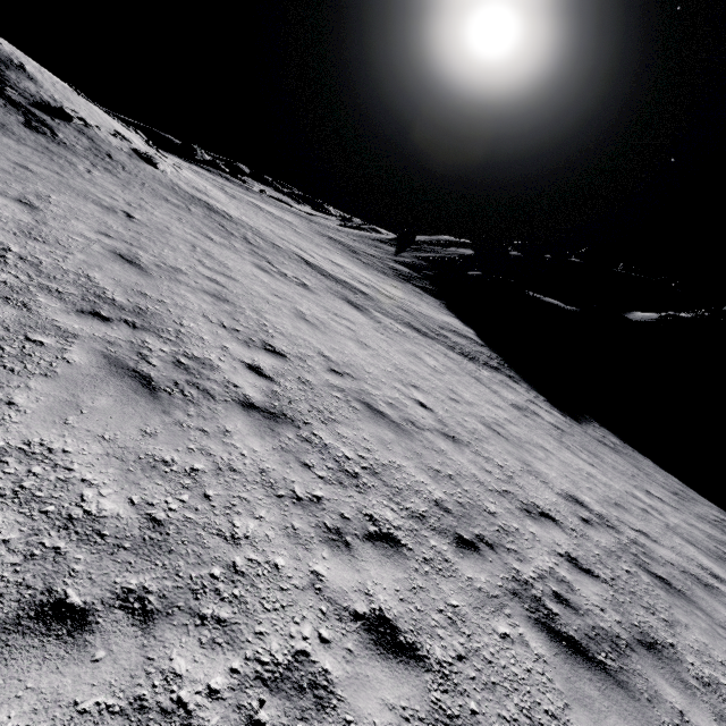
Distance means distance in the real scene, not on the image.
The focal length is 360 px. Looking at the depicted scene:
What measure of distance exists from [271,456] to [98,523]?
1.85 m

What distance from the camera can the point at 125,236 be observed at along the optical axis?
856 cm

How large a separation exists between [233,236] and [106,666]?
15.8m

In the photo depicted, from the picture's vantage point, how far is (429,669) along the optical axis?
2959 millimetres

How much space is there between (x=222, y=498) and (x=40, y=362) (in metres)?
2.44

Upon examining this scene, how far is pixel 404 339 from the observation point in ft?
47.0

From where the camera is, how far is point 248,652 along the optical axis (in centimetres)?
243

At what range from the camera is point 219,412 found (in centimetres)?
454

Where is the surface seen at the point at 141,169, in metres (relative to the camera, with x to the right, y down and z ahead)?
(-10.64, -9.28, 17.42)

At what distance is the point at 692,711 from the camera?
4039mm

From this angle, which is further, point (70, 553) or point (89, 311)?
point (89, 311)

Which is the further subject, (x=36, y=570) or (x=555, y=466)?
(x=555, y=466)

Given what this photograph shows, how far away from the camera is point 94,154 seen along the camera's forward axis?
1525cm

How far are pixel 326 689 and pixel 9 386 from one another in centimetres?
371

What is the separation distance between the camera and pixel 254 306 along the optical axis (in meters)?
8.74

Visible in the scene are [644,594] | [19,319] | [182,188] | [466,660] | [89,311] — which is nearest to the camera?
[466,660]

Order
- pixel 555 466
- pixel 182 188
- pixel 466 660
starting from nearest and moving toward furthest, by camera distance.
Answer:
pixel 466 660, pixel 555 466, pixel 182 188

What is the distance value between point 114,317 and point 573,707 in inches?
275

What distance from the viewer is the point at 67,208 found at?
8297mm

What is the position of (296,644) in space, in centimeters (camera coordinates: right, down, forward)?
(-48, 204, 262)

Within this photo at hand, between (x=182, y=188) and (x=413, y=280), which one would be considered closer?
(x=182, y=188)

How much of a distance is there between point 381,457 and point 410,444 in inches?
41.0

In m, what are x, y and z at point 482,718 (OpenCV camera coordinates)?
(0.93, 2.77, 2.83)
